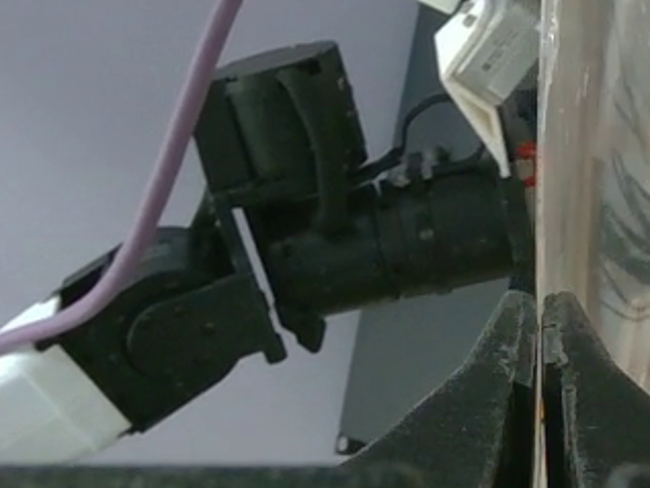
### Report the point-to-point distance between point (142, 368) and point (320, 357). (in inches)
approximately 18.2 inches

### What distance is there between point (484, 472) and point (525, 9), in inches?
approximately 11.4 inches

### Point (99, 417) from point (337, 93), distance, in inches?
approximately 6.4 inches

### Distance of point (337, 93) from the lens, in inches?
approximately 15.0 inches

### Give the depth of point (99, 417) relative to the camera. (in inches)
approximately 15.4 inches

